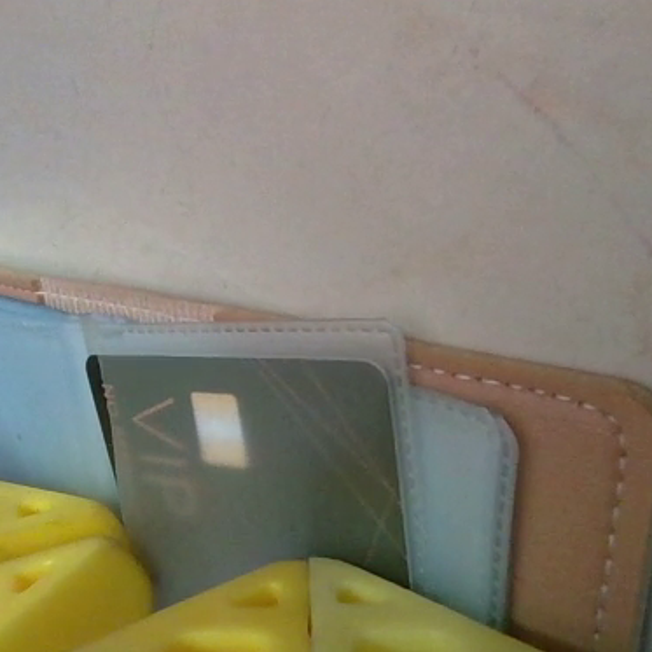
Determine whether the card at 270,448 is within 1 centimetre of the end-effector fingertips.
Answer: No
